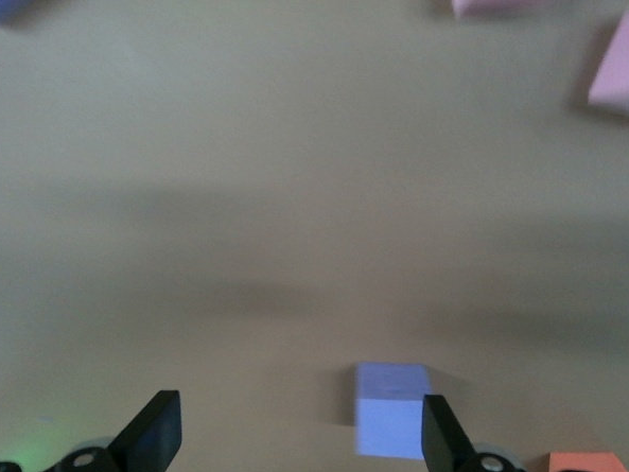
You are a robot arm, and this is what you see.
- Could you tell me the side and height adjustment to line the gripper up with the pink block at column 627, row 85?
Options: right 21.6cm; up 17.1cm | right 21.6cm; down 17.1cm | left 21.6cm; up 17.1cm | left 21.6cm; down 17.1cm
- right 21.6cm; up 17.1cm
- How far should I advance the hand so its fingertips are level with the pink block at column 627, row 85?
Options: 3.2cm | 6.6cm | 1.6cm | 13.2cm
- 13.2cm
